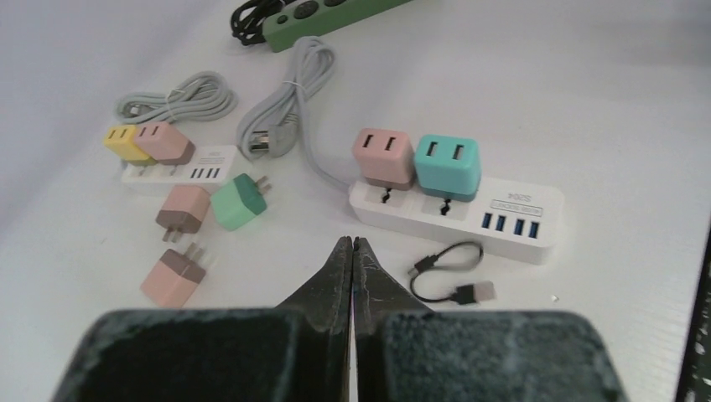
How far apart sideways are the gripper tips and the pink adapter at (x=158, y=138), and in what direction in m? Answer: Left by 0.199 m.
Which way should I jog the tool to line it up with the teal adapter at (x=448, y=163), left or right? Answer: Right.
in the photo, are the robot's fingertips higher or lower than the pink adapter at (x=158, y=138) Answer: Lower.
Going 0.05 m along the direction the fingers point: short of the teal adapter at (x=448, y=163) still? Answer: Yes.
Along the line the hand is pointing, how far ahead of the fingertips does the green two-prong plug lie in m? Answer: 0.140 m.
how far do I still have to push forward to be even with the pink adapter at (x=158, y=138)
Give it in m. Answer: 0.200 m.
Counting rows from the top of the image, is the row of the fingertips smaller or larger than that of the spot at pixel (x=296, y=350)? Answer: Smaller.
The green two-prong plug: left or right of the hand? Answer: Left.
